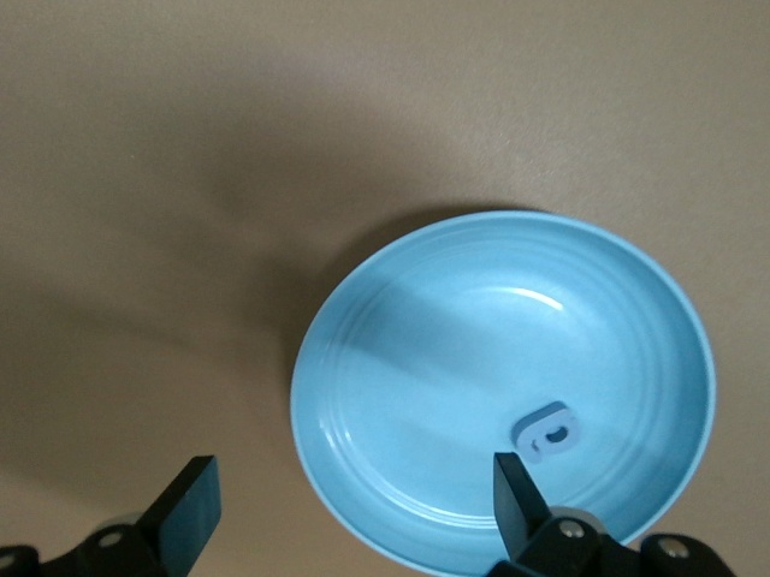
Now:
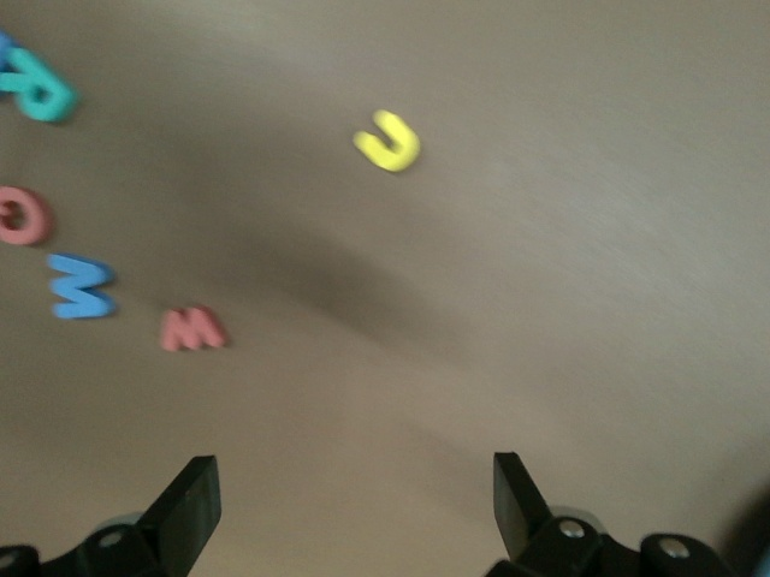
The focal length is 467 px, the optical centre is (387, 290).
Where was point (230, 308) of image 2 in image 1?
out of view
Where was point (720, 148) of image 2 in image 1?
out of view
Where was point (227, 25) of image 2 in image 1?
out of view
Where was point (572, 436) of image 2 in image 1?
[86, 241]
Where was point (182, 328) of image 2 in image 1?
out of view
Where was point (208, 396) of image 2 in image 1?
out of view
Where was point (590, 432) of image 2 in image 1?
[103, 233]
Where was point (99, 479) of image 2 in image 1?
out of view
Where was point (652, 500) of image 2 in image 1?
[199, 313]
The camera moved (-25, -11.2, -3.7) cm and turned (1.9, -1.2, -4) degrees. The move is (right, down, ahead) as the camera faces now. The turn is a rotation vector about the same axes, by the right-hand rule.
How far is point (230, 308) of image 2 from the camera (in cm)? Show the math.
In image 1: out of view, so can't triangulate
Depth ≈ 26.9 cm
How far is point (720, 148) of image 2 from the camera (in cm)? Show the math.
In image 1: out of view, so can't triangulate
Depth ≈ 22.6 cm
